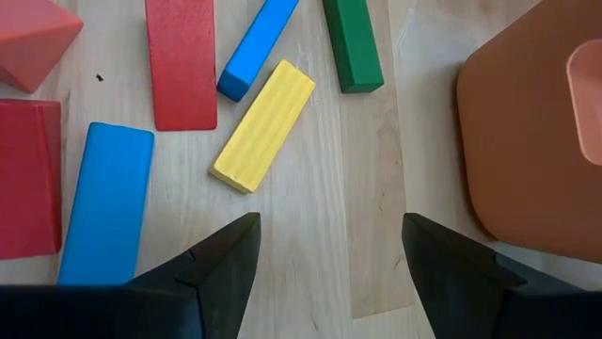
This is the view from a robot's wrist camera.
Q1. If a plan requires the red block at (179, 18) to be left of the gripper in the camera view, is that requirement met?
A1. yes

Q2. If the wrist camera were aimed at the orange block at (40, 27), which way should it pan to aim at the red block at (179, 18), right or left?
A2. right

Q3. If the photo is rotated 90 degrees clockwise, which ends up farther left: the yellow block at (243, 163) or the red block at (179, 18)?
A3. the yellow block

